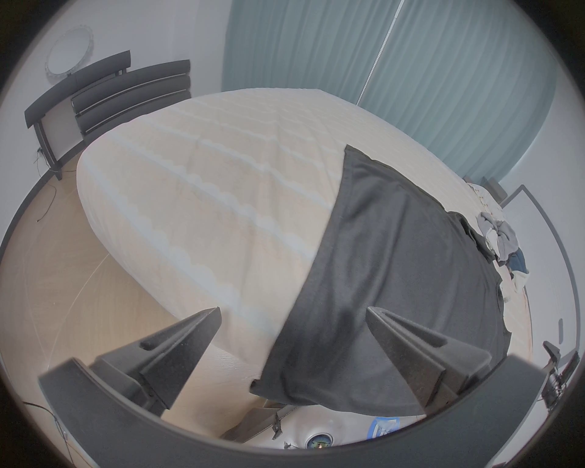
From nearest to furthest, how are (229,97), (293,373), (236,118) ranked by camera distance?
(293,373) → (236,118) → (229,97)

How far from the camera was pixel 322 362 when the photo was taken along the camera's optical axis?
0.335 ft

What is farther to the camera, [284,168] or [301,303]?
[284,168]

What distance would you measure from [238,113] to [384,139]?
1.715ft

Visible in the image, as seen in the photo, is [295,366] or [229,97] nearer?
[295,366]

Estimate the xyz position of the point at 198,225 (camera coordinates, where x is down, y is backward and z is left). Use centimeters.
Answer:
(-0.9, -13.6, 8.8)

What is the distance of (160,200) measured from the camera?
13.8 centimetres

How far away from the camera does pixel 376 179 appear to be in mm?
268

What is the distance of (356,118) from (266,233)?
2.375 feet

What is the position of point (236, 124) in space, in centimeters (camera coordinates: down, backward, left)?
(-21.8, -26.7, 10.9)

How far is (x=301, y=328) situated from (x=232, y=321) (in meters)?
0.06

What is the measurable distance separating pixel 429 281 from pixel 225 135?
0.39m

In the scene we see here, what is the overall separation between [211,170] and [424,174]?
629mm

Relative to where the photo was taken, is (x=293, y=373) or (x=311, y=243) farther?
(x=311, y=243)

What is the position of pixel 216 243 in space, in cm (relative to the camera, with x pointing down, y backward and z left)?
(0.8, -13.2, 6.7)

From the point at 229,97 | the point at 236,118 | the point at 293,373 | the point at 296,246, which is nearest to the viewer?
the point at 293,373

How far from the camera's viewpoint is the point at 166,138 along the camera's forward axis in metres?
0.20

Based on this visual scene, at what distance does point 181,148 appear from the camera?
0.630 feet

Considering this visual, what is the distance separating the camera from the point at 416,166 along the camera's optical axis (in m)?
0.44

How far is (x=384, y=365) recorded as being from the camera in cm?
10.6

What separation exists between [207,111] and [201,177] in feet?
0.88

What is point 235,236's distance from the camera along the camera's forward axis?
0.462 feet

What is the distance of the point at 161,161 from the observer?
169 millimetres
